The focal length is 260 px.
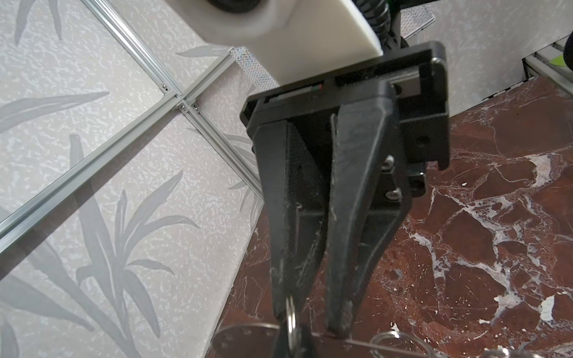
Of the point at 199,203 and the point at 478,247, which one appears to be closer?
the point at 478,247

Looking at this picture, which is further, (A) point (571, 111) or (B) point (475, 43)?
(B) point (475, 43)

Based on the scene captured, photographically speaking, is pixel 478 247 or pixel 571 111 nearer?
pixel 478 247

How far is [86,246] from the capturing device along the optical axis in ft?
1.609

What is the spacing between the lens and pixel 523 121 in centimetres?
43.1

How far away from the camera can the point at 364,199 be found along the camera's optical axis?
97 millimetres

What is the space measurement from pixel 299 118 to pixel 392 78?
0.141 feet

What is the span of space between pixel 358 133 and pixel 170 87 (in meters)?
0.750

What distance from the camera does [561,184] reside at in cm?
32.7

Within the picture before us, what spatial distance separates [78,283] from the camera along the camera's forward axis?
1.517 feet

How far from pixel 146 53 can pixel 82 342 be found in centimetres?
62.0

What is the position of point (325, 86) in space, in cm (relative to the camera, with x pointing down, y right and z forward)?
(-4.0, 1.8, 12.4)

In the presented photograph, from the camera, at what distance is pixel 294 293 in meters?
0.106

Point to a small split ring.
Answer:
[291,318]

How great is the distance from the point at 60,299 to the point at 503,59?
926 mm

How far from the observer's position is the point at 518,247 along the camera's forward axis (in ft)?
1.015

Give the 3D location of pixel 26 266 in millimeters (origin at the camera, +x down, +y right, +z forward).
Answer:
(128, -403, 421)

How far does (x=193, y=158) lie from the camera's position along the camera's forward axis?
74.9 centimetres
